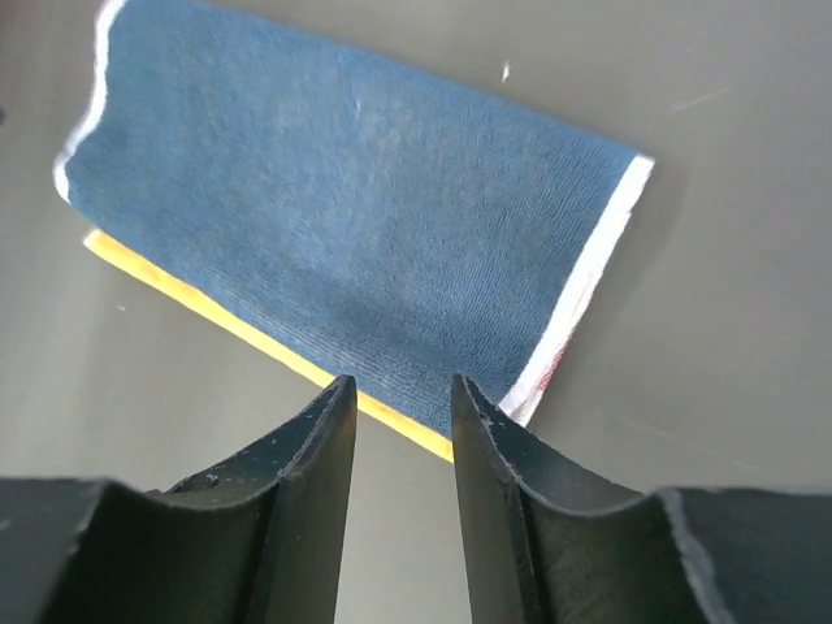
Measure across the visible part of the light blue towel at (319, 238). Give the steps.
True span ≈ 12.7 cm
Edge pixels: (281, 342), (387, 60)
Apparent span = √((387 - 281)² + (342 - 60)²) = 301 px
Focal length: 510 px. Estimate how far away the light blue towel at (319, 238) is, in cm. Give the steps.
Depth = focal length × true span / apparent span = 510 × 12.7 / 301 = 21.5 cm
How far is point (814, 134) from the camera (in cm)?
16.7
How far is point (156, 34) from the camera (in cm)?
23.9
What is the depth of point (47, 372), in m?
0.31
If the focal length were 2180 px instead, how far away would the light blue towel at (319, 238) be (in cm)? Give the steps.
Depth = focal length × true span / apparent span = 2180 × 12.7 / 301 = 92.0 cm
